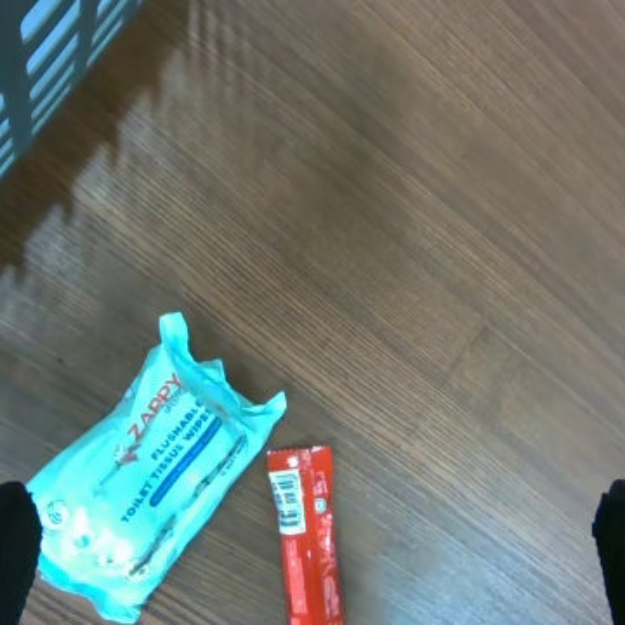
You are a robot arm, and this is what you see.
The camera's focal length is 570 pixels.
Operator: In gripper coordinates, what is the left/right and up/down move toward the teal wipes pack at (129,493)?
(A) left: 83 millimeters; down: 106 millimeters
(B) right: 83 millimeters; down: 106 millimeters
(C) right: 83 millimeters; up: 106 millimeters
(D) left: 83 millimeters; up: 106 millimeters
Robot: (A)
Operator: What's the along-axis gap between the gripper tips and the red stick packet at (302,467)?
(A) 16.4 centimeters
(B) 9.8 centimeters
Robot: (A)
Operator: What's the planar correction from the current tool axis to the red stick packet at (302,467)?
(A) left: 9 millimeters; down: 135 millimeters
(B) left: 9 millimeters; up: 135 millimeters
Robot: (A)
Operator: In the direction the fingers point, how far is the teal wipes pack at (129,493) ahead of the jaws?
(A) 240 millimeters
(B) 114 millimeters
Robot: (B)
